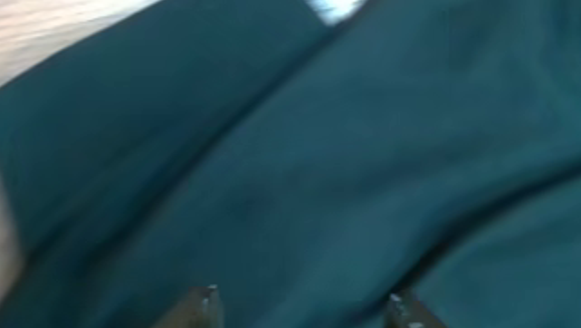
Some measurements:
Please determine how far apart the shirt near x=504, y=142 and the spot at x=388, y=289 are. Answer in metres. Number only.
0.10

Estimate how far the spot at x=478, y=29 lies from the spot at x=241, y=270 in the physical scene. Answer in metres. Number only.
0.17

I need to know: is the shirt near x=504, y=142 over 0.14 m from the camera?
Yes.

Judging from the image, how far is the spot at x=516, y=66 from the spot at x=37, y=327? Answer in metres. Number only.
0.27

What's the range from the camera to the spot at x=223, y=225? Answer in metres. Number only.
0.29

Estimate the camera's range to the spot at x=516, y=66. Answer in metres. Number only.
0.31

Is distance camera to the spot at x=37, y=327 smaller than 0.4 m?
Yes.

